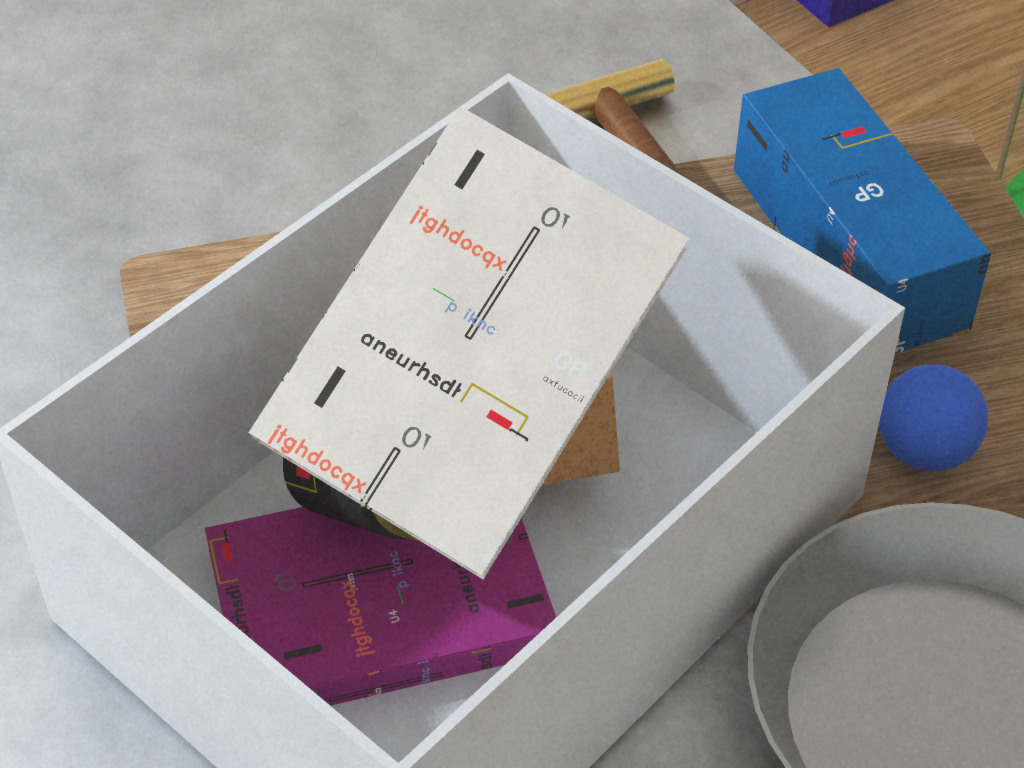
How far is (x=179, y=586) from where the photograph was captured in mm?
930

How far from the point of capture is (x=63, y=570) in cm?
104.6

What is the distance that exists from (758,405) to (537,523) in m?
0.160

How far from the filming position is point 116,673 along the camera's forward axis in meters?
1.090

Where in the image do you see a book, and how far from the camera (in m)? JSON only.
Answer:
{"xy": [372, 603], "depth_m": 1.098}

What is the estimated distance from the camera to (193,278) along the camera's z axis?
130.8 centimetres

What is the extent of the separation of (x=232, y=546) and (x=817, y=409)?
1.162 feet

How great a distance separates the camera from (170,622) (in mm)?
965

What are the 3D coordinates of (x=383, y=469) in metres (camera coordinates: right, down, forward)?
(-0.069, 0.046, 1.012)

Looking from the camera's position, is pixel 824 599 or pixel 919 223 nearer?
pixel 824 599

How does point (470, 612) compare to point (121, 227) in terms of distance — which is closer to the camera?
point (470, 612)

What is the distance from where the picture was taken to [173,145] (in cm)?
140.2

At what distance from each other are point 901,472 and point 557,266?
0.985 feet

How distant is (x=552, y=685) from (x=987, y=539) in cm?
32.3

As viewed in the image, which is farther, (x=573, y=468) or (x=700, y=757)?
(x=573, y=468)

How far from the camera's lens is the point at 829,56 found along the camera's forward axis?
2.910 meters

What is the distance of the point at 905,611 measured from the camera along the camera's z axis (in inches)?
44.28

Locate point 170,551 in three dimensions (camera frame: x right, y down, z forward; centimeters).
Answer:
(-20.7, 10.2, 115.1)
